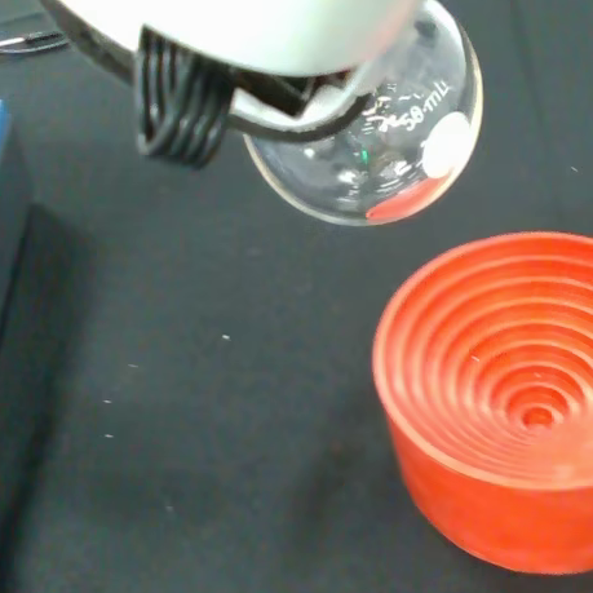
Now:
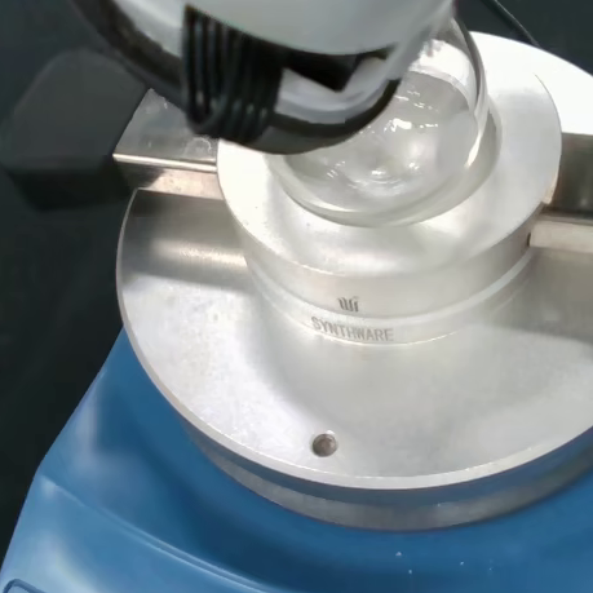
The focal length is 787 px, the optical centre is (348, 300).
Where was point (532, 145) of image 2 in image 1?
out of view
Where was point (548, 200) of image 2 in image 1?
out of view
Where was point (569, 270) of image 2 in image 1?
out of view
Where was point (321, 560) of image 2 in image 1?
out of view
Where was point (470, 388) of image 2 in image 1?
out of view
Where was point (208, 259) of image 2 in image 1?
out of view
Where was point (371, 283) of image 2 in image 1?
out of view
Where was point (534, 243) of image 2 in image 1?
out of view
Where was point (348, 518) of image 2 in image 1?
out of view
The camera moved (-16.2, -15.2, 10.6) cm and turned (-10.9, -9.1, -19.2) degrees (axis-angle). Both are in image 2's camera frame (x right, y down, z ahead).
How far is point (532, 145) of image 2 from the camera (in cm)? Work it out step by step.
Same point in image 1: out of view, so can't triangulate
Estimated depth ≈ 17.2 cm
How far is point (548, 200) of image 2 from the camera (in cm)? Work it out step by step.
Same point in image 1: out of view, so can't triangulate
Estimated depth ≈ 16.9 cm
